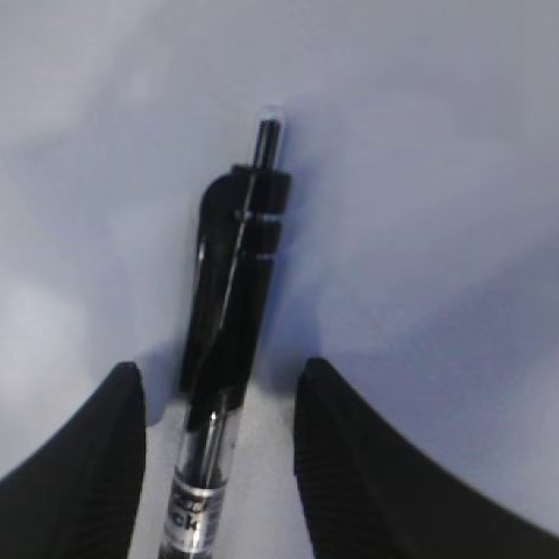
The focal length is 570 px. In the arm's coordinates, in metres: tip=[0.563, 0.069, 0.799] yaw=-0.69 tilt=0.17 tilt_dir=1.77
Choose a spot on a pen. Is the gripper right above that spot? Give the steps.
Pen: at (231, 303)
Going straight down, the gripper lands at: (215, 377)
Error right in the picture ~ 0.004 m
Error up in the picture ~ 0.019 m
Picture right, in the arm's axes = (cos(yaw), sin(yaw)) = (cos(-0.69), sin(-0.69)) = (0.771, -0.637)
Picture up, in the arm's axes = (-sin(yaw), cos(yaw)) = (0.637, 0.771)
Move = error right * picture right + error up * picture up = 0.004 * (0.771, -0.637) + 0.019 * (0.637, 0.771) = (0.015, 0.012) m
New position = tip + move = (0.563, 0.069) + (0.015, 0.012) = (0.578, 0.081) m
Length of the move = sqrt(0.015**2 + 0.012**2) = 0.019 m
Lined up (within 0.02 m)? 0.019 < 0.02, so yes
